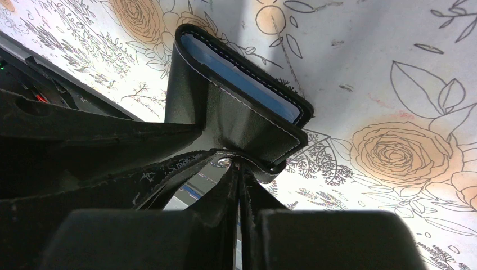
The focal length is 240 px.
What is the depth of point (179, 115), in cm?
14.6
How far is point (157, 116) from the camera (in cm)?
20.5
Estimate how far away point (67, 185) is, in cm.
9.7
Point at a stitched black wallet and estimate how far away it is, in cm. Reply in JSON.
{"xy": [225, 98], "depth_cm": 11.6}
